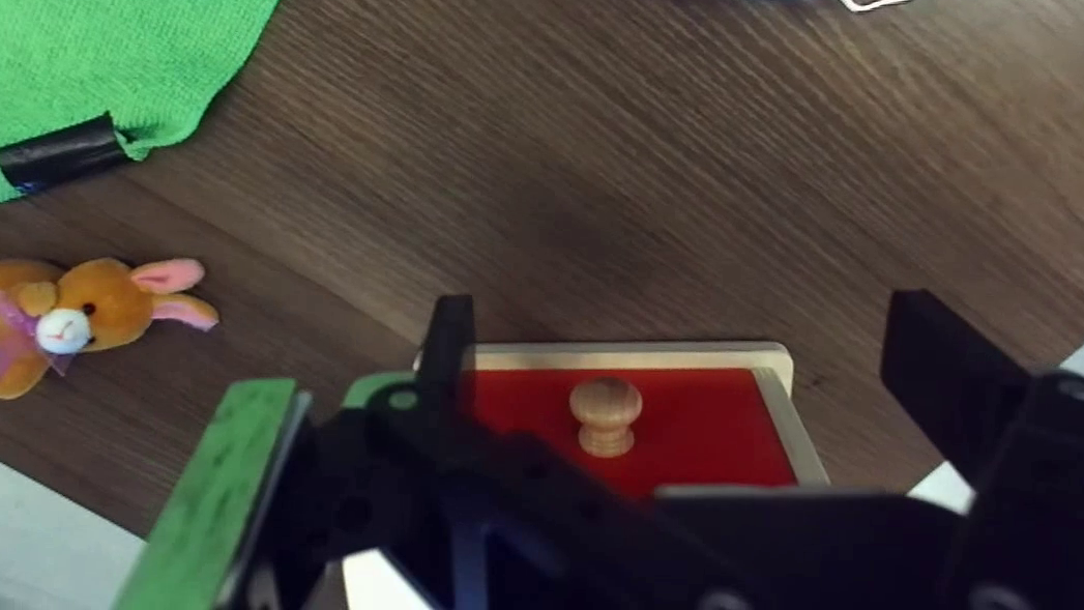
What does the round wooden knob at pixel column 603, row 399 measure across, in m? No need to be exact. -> approximately 0.02 m
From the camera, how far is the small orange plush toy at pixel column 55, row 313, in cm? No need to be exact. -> approximately 28 cm
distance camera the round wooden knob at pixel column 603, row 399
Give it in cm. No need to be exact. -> approximately 24 cm
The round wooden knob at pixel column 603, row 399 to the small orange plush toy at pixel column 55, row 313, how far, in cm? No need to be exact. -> approximately 20 cm
